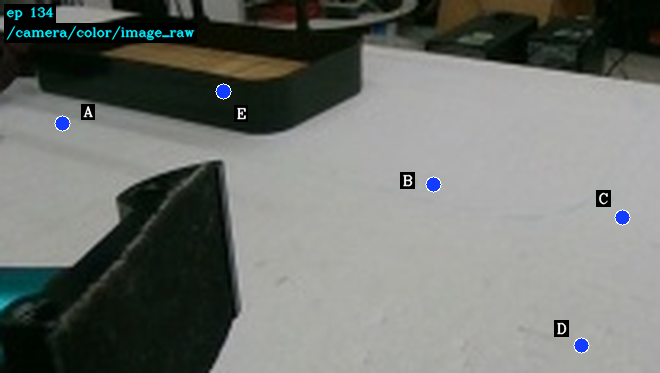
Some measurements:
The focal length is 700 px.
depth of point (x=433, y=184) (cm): 30.8
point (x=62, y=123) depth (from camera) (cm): 41.3
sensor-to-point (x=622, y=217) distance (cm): 26.7
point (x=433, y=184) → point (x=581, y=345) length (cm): 12.1
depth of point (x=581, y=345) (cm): 20.1
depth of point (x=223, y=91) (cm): 37.9
